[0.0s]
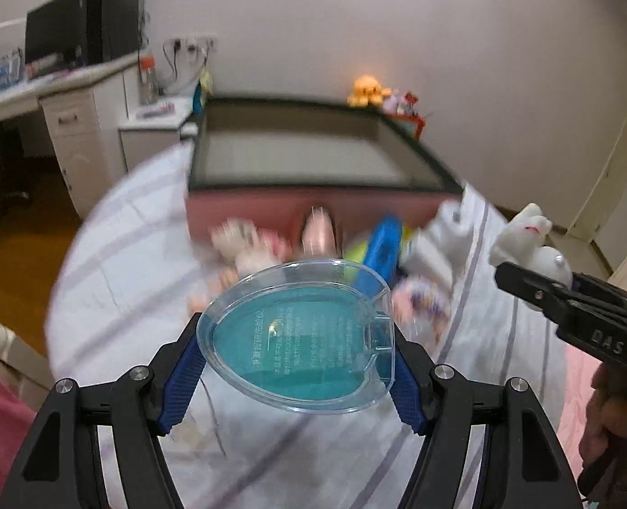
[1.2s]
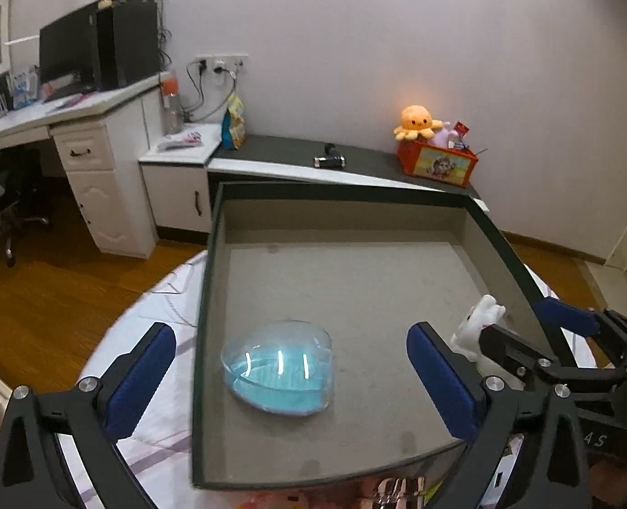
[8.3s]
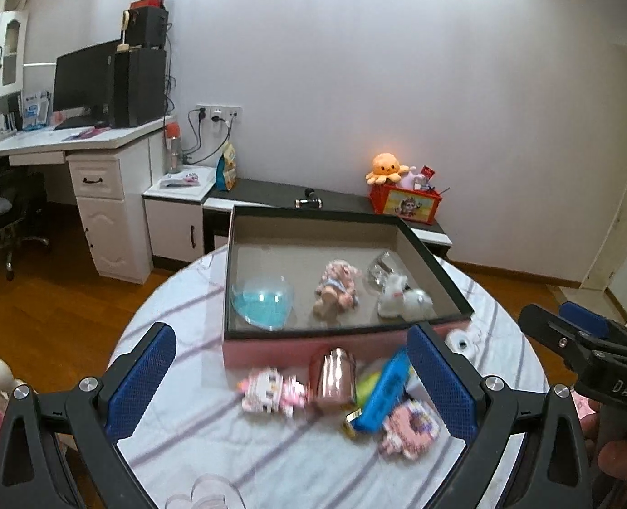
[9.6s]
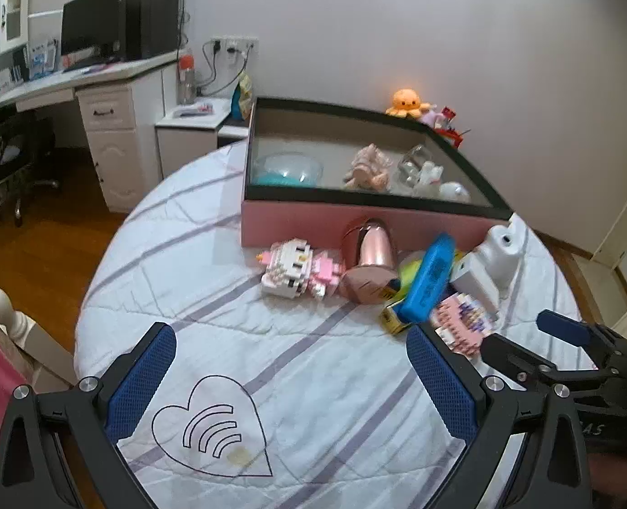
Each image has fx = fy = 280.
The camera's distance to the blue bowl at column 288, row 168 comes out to 29.3cm.
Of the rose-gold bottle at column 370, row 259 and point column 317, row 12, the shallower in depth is the rose-gold bottle at column 370, row 259.
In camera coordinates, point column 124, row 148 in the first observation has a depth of 98.8cm.
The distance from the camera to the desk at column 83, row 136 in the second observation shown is 65.8cm.
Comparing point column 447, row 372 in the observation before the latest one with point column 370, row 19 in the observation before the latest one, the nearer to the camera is point column 447, row 372 in the observation before the latest one.
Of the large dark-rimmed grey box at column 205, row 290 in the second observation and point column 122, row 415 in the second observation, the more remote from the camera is the large dark-rimmed grey box at column 205, row 290 in the second observation.
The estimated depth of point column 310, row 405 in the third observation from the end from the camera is 15.7cm.
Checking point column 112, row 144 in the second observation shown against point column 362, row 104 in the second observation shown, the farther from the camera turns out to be point column 362, row 104 in the second observation shown.
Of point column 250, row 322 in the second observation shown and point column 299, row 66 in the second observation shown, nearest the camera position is point column 250, row 322 in the second observation shown.
